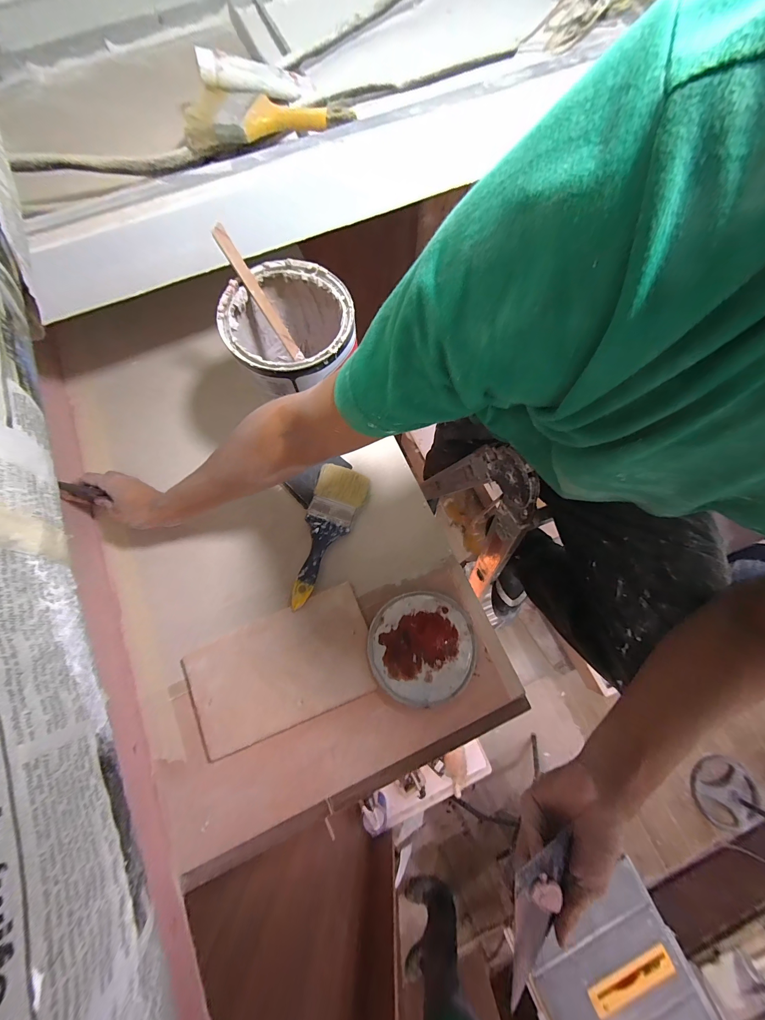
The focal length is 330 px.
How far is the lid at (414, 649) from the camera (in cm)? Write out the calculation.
Edge pixels: (421, 591), (421, 708)
Real size across the view: about 16.6 cm
Apparent size = 708 - 591 = 117 px
Depth = focal length * real size / apparent size = 330 * 16.6 / 117 = 46.8 cm
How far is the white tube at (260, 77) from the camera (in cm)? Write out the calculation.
Edge pixels: (196, 62), (312, 93)
Real size across the view: about 16.5 cm
Apparent size = sqrt((312 - 196)^2 + (93 - 62)^2) = 120 px
Depth = focal length * real size / apparent size = 330 * 16.5 / 120 = 45.4 cm
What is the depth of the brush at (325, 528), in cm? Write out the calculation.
Edge pixels: (343, 466), (295, 610)
Real size across the view: about 23.8 cm
Apparent size = sqrt((343 - 295)^2 + (610 - 466)^2) = 152 px
Depth = focal length * real size / apparent size = 330 * 23.8 / 152 = 51.7 cm
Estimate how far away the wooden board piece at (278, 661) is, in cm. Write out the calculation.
Edge pixels: (194, 709), (367, 631)
Real size across the view: about 27.1 cm
Apparent size = sqrt((367 - 194)^2 + (709 - 631)^2) = 190 px
Depth = focal length * real size / apparent size = 330 * 27.1 / 190 = 47.1 cm
